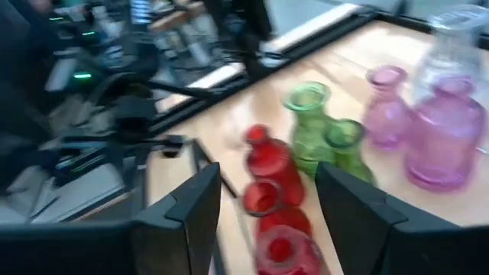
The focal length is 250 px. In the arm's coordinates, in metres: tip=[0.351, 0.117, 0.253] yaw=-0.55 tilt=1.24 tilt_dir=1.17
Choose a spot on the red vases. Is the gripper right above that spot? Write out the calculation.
Red vases: pixel (269, 172)
Going straight down, the gripper lands: below the image
Offset right in the image ≈ -0.036 m
Offset up in the image ≈ 0.119 m
Image right, in the arm's axes = (cos(yaw), sin(yaw)) = (cos(-0.55), sin(-0.55)) = (0.853, -0.523)
Image up, in the arm's axes = (-sin(yaw), cos(yaw)) = (0.523, 0.853)
Move = offset right × image right + offset up × image up = -0.036 × (0.853, -0.523) + 0.119 × (0.523, 0.853) = (0.032, 0.120) m
Goal = tip + move = (0.351, 0.117) + (0.032, 0.120) = (0.383, 0.237) m
Length of the move = √(0.032² + 0.120²) = 0.124 m
Lined up (within 0.02 m)? 0.124 ≥ 0.02, so no
